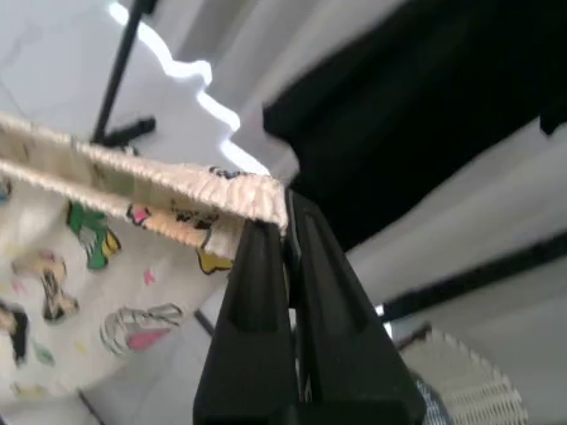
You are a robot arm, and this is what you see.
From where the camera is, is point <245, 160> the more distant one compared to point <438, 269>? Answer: Yes.
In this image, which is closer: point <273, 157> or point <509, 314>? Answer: Point <509, 314>.
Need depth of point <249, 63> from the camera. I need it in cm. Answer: 115.6 cm.
